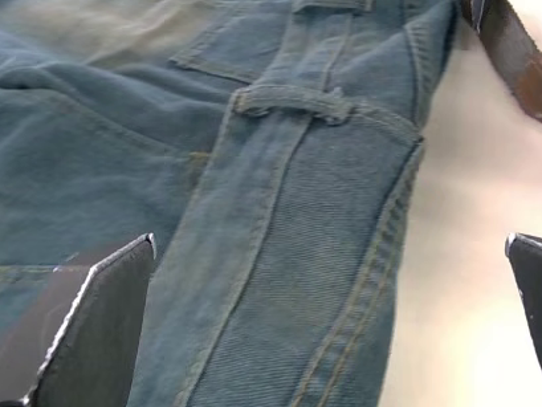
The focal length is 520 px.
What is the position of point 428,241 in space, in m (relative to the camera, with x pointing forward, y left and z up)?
(0.225, -0.069, -0.017)

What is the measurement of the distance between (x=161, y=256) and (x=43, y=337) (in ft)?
0.511

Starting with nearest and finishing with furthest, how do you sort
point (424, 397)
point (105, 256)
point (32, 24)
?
1. point (105, 256)
2. point (424, 397)
3. point (32, 24)

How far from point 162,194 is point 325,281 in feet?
0.317

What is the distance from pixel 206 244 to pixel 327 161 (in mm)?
63

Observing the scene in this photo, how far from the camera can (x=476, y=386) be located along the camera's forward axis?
17.5 cm

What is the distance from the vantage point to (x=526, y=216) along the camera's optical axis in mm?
229

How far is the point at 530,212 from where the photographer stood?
0.231m

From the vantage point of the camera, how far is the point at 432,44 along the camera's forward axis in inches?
11.19

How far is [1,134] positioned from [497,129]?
26.5cm

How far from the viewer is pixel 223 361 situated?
172 mm

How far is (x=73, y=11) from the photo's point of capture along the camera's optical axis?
1.337ft

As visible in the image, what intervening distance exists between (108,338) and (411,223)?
0.180m

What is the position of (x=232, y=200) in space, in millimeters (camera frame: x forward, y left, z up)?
(221, 16, 1)

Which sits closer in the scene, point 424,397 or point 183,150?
point 424,397

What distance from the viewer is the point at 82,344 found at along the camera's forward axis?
6.8cm

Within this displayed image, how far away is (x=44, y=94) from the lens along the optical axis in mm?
298

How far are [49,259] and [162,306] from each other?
2.50 inches

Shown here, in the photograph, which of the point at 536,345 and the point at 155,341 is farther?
the point at 155,341

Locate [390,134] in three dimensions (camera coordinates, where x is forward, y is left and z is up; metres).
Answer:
(0.230, -0.053, 0.031)

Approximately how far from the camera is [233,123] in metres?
0.250

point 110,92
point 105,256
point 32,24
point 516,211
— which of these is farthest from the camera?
point 32,24

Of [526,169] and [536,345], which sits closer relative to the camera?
[536,345]
